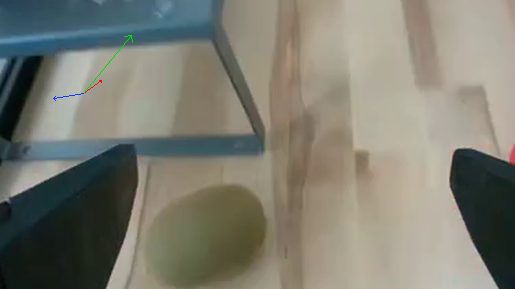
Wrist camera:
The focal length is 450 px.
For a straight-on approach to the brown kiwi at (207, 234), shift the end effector 4 cm to the left and 10 cm down.
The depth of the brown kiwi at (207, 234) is 23 cm.
